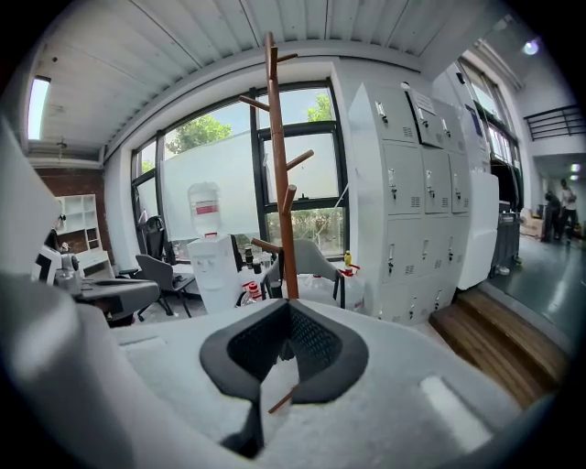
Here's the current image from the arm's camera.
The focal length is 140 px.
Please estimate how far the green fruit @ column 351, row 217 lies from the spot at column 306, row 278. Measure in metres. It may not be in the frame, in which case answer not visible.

not visible

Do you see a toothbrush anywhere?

no

